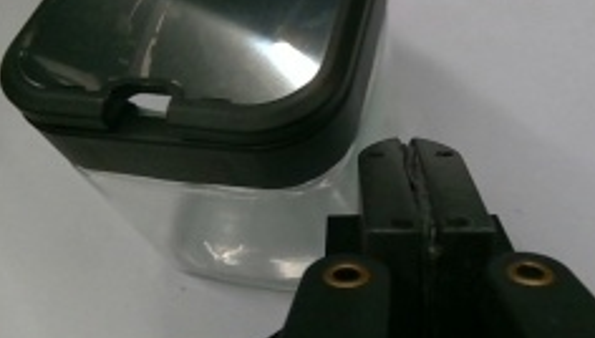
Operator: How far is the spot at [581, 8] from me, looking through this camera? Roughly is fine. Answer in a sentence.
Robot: Measured from the camera, the spot at [581, 8] is 22 centimeters away.
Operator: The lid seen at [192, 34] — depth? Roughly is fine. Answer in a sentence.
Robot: The distance between the camera and the lid seen at [192, 34] comes out to 12 centimeters.
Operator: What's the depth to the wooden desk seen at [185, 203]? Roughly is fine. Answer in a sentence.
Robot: No wooden desk in view, so I can't say.
